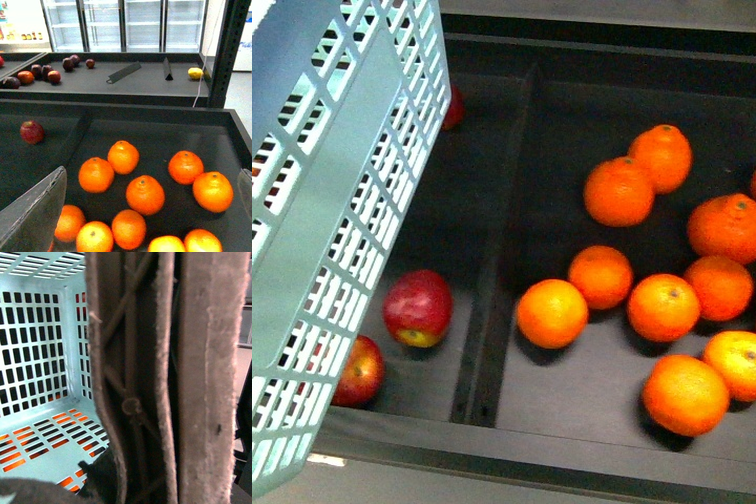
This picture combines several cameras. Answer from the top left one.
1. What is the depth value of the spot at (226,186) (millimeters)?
Around 478 mm.
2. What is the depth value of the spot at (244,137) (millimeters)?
Around 675 mm.
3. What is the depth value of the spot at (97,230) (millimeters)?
Around 416 mm.
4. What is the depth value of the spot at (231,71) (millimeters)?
Around 777 mm.
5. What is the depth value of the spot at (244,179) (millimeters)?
Around 93 mm.
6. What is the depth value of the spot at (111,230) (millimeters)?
Around 449 mm.
